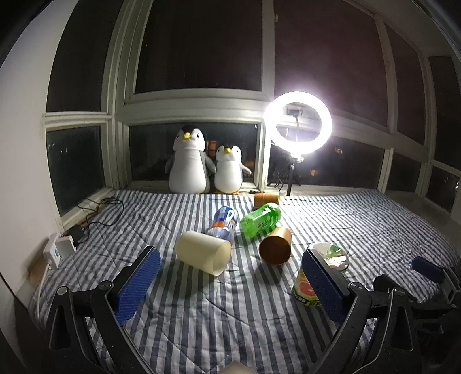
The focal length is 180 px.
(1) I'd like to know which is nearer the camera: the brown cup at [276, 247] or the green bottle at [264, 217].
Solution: The brown cup sits closer.
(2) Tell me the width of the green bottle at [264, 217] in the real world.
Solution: 5.7 cm
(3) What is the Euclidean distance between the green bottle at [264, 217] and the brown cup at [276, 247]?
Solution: They're about 11.1 cm apart.
